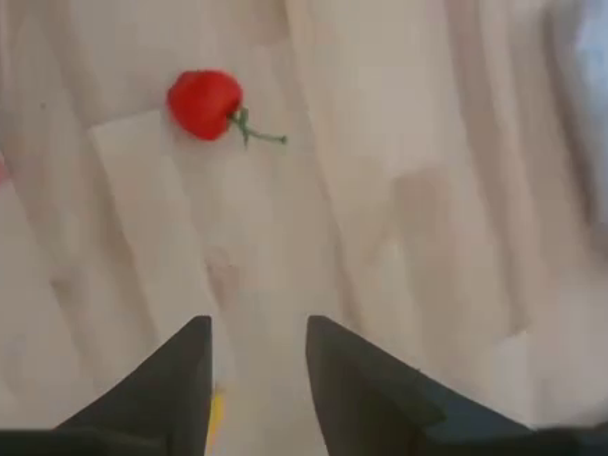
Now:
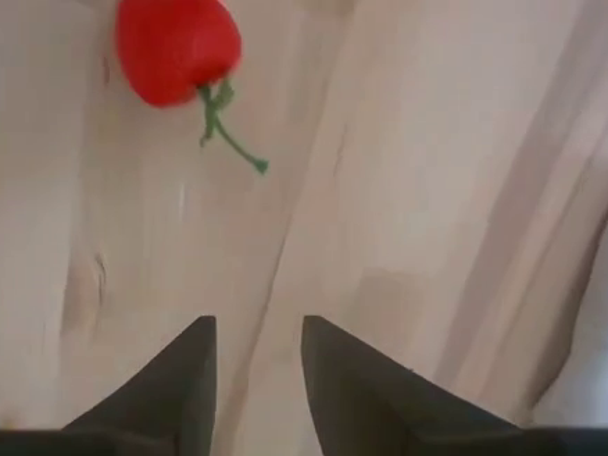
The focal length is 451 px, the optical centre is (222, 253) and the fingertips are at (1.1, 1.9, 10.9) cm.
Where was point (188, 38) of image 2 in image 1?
[209, 95]
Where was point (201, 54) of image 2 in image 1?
[221, 100]
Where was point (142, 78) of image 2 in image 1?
[196, 128]
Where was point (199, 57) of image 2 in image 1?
[220, 102]
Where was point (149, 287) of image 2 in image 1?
[257, 252]
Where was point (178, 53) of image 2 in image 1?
[210, 103]
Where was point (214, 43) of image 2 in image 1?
[224, 91]
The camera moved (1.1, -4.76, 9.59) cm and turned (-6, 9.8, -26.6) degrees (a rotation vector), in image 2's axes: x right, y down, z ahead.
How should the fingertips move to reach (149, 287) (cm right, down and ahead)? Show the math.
Same point in image 1: (257, 252)
Lens distortion: small
Without the rotation = (257, 252) rotated by (6, -9.8, 26.6) degrees = (190, 204)
Shift in y = 204 - 287 = -83 px
Pixels from centre = 204 - 253 = -49 px
Depth = (focal length · move down - pixels from centre · move ahead) / shift = (451 · (-4.76) - (-49) · 9.59) / (-83) = (-2146.76 - (-469.91)) / (-83) = -1676.85 / (-83) = 20.2 cm
Right of the camera = (x - centre x) · depth / focal length = (149 - 222) · 20.2 / 451 = -3.3 cm
Down from the camera = (y - centre y) · depth / focal length = (287 - 253) · 20.2 / 451 = 1.5 cm
From the fingertips = (right, down, depth) - fingertips = (-3.3, 1.5, 20.2) - (1.1, 1.9, 10.9) = (-4.4, -0.4, 9.3) cm
Between the fingers? no
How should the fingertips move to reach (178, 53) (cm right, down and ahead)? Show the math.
Same point in image 1: (210, 103)
Lens distortion: small
Without the rotation = (210, 103) rotated by (6, -9.8, 26.6) degrees = (216, 42)
Shift in x = 216 - 178 = 38 px
Pixels from centre = 216 - 222 = -6 px
Depth = (focal length · move right - pixels from centre · move ahead) / shift = (451 · 1.1 - (-6) · 9.59) / 38 = (496.1 - (-57.54)) / 38 = 553.64 / 38 = 14.6 cm
Right of the camera = (x - centre x) · depth / focal length = (178 - 222) · 14.6 / 451 = -1.4 cm
Down from the camera = (y - centre y) · depth / focal length = (53 - 253) · 14.6 / 451 = -6.5 cm
From the fingertips = (right, down, depth) - fingertips = (-1.4, -6.5, 14.6) - (1.1, 1.9, 10.9) = (-2.5, -8.4, 3.7) cm
Between the fingers? no
